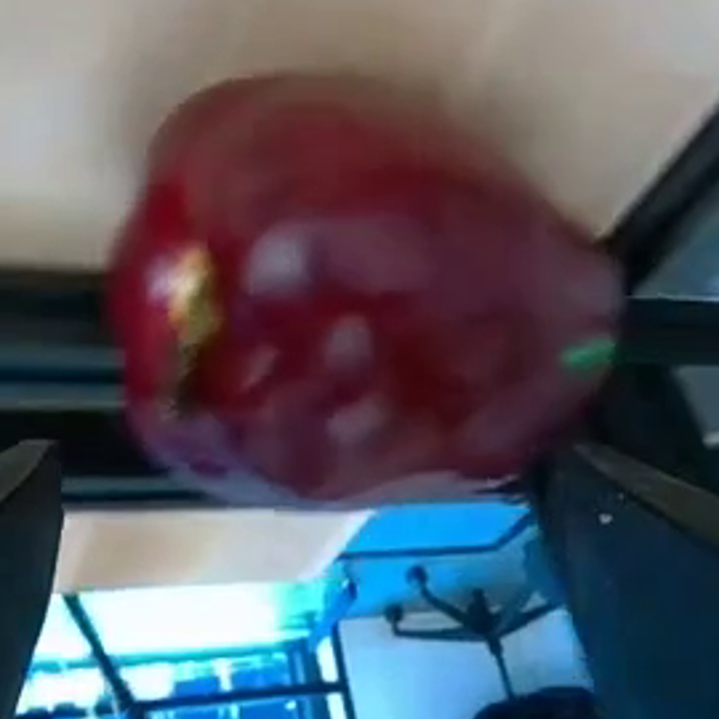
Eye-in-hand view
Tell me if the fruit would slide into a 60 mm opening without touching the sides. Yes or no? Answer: No.
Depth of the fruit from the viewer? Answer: Roughly 124 mm.
